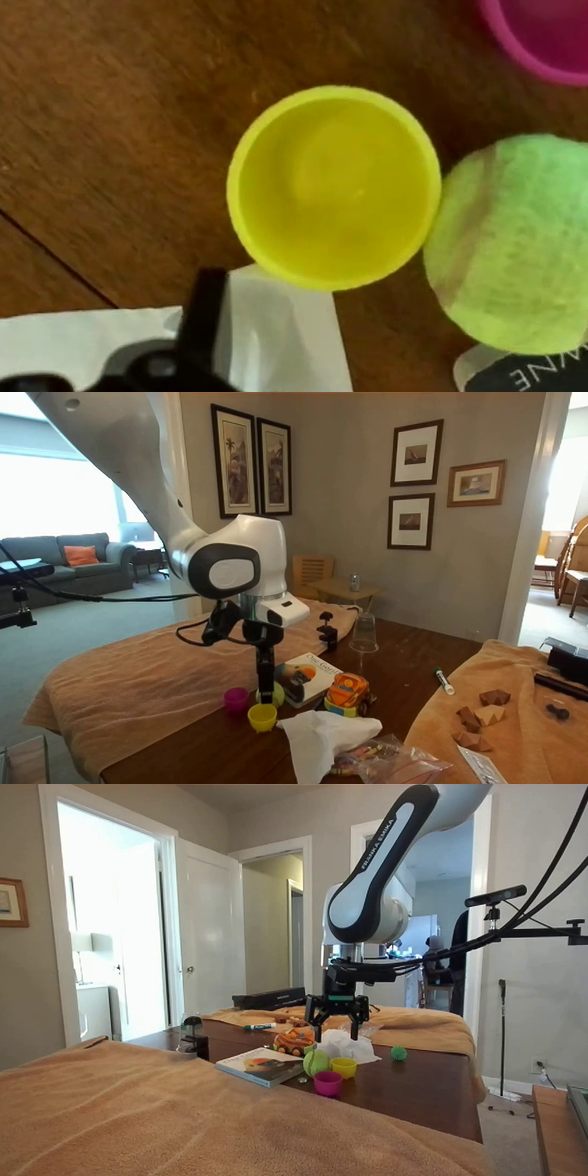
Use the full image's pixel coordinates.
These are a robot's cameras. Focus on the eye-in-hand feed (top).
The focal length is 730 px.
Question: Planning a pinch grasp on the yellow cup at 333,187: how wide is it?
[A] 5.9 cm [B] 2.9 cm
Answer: [A] 5.9 cm

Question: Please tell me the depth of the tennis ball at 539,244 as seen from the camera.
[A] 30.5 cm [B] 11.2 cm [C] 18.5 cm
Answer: [C] 18.5 cm

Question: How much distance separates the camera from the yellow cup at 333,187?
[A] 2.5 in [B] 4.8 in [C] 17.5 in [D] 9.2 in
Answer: [D] 9.2 in

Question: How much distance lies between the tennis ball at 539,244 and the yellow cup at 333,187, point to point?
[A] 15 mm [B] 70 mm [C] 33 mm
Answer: [B] 70 mm

